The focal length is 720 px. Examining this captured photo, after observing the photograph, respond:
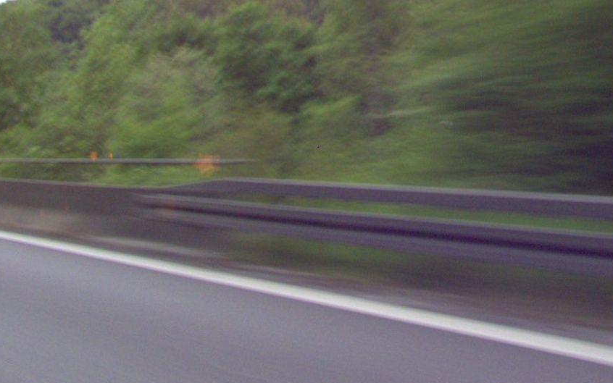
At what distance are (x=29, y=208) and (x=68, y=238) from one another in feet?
6.70

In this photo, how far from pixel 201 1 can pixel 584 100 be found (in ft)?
163

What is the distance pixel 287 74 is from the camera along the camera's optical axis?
4678 centimetres

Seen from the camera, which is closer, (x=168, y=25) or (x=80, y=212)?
(x=80, y=212)

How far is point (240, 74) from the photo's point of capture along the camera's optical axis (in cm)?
4956

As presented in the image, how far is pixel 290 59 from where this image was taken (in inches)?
2069

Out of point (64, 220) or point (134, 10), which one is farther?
point (134, 10)

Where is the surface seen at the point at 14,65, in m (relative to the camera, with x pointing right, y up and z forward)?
(-18.98, 8.19, 50.25)

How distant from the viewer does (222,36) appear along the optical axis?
51.2 metres

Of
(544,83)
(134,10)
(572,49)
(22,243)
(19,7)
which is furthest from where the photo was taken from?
(19,7)

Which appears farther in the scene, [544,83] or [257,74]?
[257,74]

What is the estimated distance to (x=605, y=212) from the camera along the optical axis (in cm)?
538

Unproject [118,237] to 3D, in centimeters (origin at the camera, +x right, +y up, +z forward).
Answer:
(-260, -60, 1077)

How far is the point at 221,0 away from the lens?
193 feet

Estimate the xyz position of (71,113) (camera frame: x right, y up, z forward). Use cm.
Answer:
(-1326, 443, 4340)

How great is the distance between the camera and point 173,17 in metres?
53.3

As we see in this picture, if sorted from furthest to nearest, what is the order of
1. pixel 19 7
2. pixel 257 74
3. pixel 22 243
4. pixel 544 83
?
1. pixel 19 7
2. pixel 257 74
3. pixel 22 243
4. pixel 544 83

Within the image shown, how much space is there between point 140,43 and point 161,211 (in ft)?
152

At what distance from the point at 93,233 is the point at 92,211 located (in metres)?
0.39

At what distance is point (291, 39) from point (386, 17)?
417 inches

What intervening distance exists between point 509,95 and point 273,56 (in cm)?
3710

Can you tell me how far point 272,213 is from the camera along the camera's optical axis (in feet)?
26.2

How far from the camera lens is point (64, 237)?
11.7 m
